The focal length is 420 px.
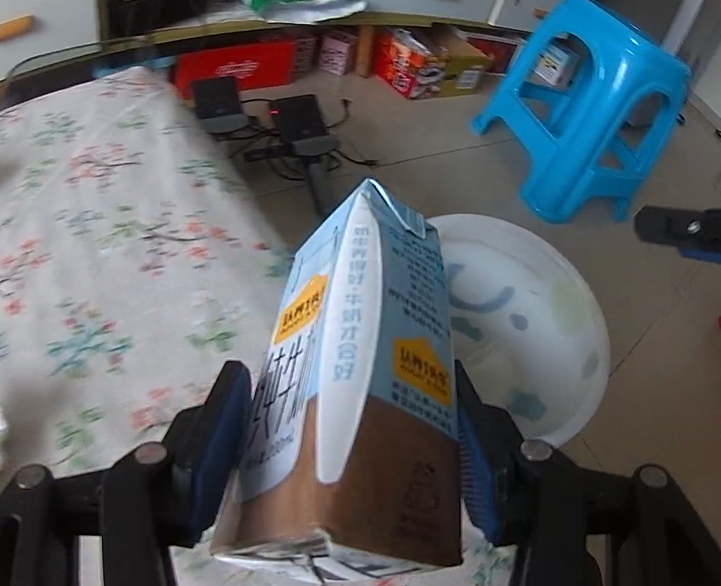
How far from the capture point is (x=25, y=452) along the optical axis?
146mm

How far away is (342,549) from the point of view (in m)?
0.064

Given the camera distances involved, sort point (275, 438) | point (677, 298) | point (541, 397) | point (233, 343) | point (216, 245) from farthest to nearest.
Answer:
point (677, 298) → point (541, 397) → point (216, 245) → point (233, 343) → point (275, 438)

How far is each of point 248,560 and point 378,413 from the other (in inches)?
1.84

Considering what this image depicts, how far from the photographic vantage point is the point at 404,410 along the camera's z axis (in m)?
0.085

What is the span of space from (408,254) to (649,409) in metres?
0.801

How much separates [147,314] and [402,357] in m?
0.167

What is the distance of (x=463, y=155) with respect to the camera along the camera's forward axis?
941mm

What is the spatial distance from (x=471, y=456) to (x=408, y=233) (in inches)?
2.59

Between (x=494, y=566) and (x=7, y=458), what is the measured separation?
0.797 ft

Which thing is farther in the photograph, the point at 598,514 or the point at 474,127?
the point at 474,127

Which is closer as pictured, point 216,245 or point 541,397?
point 216,245

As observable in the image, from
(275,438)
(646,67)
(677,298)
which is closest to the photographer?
(275,438)

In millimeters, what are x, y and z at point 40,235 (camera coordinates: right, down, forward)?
(-202, -33, 211)

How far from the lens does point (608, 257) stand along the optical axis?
0.864 m

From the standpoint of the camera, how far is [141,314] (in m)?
0.205

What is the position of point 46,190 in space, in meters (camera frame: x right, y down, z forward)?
(-0.218, -0.068, 0.229)

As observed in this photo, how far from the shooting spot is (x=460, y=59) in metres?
1.003

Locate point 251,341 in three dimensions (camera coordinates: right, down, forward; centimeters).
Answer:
(-5.6, 2.6, 21.3)

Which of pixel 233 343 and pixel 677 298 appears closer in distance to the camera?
pixel 233 343

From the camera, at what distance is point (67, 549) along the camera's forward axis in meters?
0.056

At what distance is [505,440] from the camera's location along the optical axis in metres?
0.082

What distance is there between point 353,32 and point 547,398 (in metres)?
0.987
